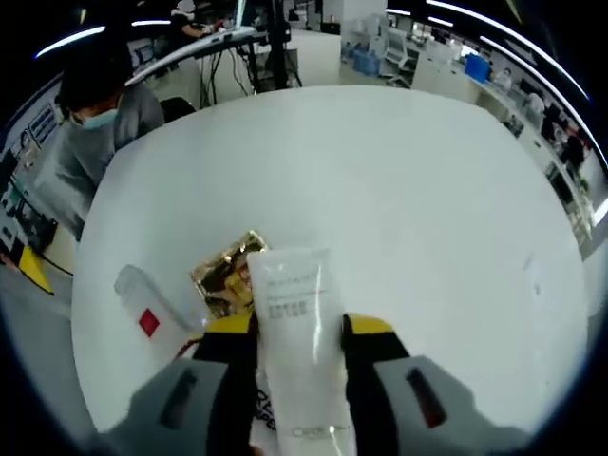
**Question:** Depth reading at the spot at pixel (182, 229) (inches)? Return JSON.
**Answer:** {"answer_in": 6.3}

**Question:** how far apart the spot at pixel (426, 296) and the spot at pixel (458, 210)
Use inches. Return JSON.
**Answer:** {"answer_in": 4.3}

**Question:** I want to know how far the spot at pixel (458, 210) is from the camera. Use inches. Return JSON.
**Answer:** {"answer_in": 6.5}

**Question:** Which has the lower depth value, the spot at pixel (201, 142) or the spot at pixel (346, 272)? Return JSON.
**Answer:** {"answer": "spot at pixel (346, 272)"}

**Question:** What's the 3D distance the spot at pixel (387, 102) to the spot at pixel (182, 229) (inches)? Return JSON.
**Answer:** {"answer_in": 14.9}

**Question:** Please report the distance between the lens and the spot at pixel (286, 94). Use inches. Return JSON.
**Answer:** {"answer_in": 11.7}

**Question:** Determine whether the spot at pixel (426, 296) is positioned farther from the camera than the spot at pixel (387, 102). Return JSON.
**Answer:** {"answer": false}

